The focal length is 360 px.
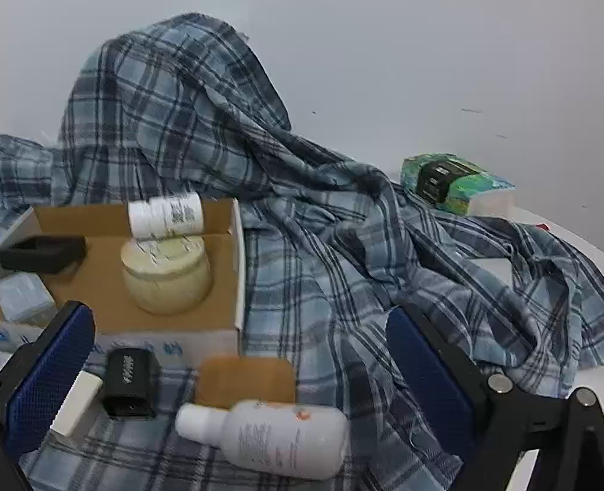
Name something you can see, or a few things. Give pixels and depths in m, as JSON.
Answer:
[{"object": "plaid shirt", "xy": [334, 221], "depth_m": 0.365}, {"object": "green tissue pack", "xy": [452, 177], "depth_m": 0.412}, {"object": "white lotion bottle", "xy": [269, 437], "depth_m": 0.154}]

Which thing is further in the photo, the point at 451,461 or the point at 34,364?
the point at 451,461

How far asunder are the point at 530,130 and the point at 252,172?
0.49 m

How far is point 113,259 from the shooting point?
323 mm

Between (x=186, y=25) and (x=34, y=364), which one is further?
(x=186, y=25)

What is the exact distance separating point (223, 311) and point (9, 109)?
0.54m

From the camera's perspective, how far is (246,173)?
1.292 ft

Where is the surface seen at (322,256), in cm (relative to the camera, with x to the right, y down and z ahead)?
(1.9, 1.0, 33.4)

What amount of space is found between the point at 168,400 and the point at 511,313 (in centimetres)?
24.8

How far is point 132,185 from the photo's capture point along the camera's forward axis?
1.220 ft

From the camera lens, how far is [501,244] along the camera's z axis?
1.173 ft

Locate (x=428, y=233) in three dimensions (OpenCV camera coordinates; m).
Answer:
(0.120, -0.008, 0.329)

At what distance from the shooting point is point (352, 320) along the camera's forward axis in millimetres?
285

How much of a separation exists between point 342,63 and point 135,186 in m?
0.32

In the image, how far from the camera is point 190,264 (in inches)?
10.25

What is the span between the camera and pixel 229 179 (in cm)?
38.9

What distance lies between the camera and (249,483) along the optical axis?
16.7 centimetres
